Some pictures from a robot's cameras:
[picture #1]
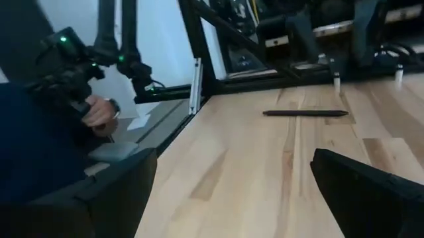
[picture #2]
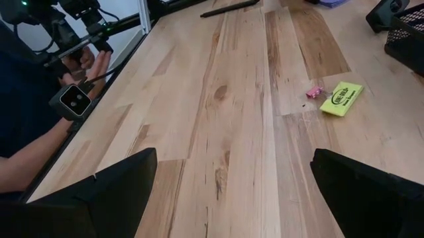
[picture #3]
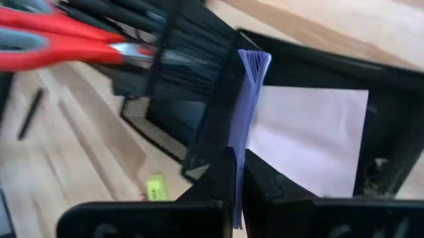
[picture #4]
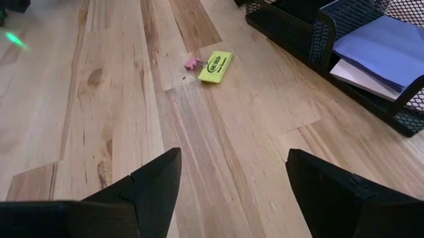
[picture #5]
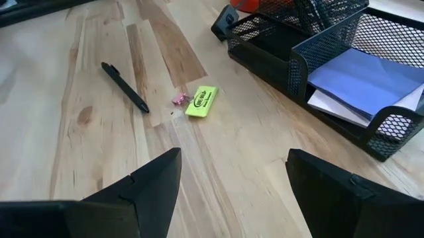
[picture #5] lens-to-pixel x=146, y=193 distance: 2.5 inches
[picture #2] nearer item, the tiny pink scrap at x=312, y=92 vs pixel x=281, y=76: the tiny pink scrap at x=312, y=92
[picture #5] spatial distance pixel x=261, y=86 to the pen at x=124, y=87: 6.7 inches
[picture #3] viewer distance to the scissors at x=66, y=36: 4.9 inches
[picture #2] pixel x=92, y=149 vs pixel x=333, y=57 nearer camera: pixel x=333, y=57
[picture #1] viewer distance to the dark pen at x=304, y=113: 15.1 inches
